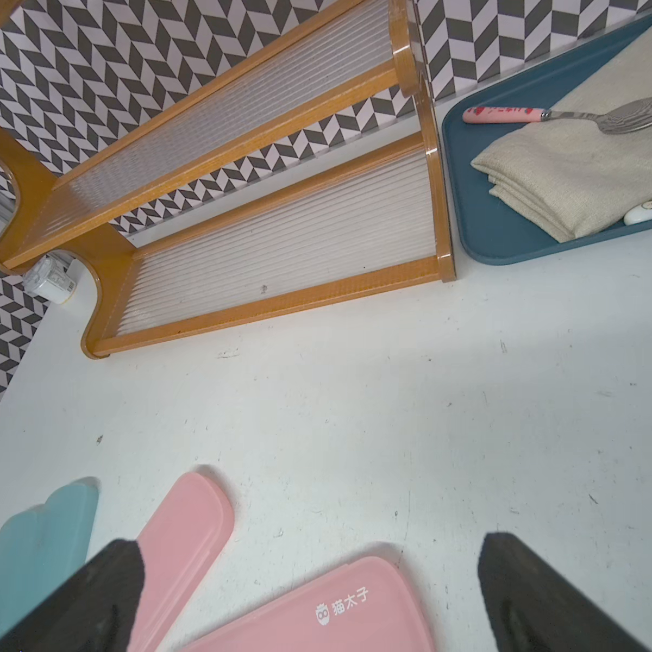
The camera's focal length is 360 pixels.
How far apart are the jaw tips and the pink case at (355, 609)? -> 18.5 centimeters, roughly.
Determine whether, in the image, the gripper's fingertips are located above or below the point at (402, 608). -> In the image, the gripper's fingertips are above the point at (402, 608).
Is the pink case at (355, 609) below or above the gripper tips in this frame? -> In the frame, the pink case at (355, 609) is below the gripper tips.
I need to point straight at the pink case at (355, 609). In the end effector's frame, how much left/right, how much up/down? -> You'd move 4.4 centimeters to the right and 16.3 centimeters down.
